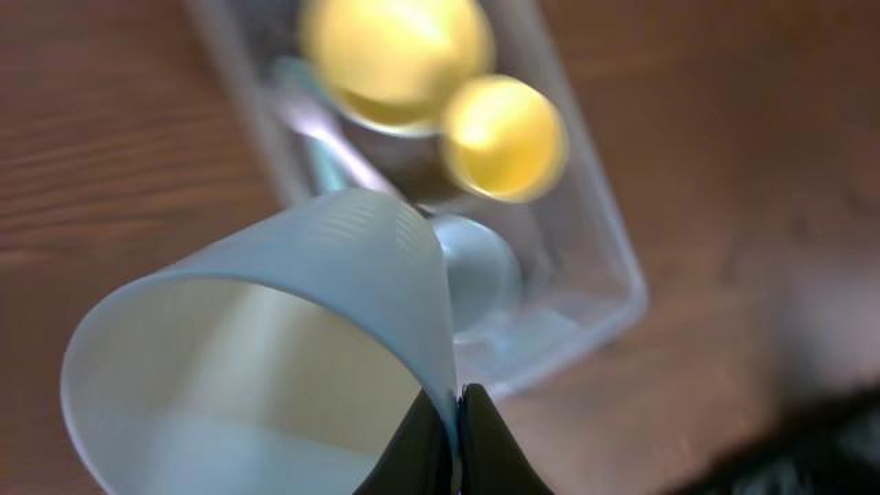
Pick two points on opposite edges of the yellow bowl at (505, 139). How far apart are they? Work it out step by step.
Physical size ≈ 7.7 cm
Edge pixels: (485, 195), (523, 83)
Size in the image = √((523 - 485)² + (195 - 83)²) = 118 px
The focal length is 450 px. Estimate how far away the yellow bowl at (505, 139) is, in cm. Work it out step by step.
Distance = focal length × physical size / size in the image = 450 × 7.7 / 118 = 29.4 cm
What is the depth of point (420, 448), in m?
0.07
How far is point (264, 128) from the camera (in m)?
0.34
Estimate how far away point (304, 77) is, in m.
0.35
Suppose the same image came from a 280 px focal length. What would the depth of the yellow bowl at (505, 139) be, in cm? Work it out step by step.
Distance = focal length × physical size / size in the image = 280 × 7.7 / 118 = 18.3 cm
